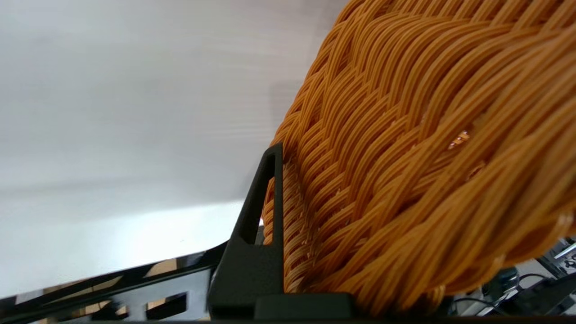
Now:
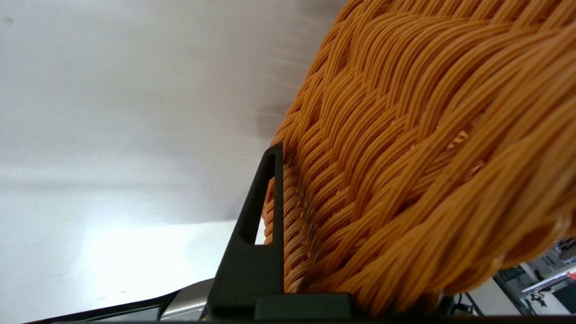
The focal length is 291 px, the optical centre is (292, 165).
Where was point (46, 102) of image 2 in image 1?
[131, 35]
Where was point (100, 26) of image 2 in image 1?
out of view
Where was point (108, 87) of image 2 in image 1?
[173, 19]
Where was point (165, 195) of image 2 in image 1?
[215, 128]
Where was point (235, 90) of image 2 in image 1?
[265, 17]
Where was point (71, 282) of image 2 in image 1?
[141, 228]
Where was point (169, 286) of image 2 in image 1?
[219, 237]
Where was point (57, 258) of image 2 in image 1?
[131, 199]
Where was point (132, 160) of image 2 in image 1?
[190, 91]
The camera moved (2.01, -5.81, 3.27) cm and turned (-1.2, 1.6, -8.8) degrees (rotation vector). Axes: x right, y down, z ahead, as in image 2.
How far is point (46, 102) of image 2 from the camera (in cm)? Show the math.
Match in image 1: (131, 35)
Lens distortion: small
Corrected for the turn = (131, 35) rotated by (1.2, -1.6, 8.8) degrees = (141, 1)
Disparity in y = 1 − 102 = -101 px
Pixels from centre = 1 − 165 = -164 px
Depth = (focal length × move down − pixels from centre × move ahead) / disparity = (291 × (-5.81) − (-164) × 3.27) / (-101) = (-1690.71 − (-536.28)) / (-101) = -1154.43 / (-101) = 11.4 cm
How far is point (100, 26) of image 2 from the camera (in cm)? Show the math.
Match in image 1: out of view, so can't triangulate
Estimated depth ≈ 9.9 cm
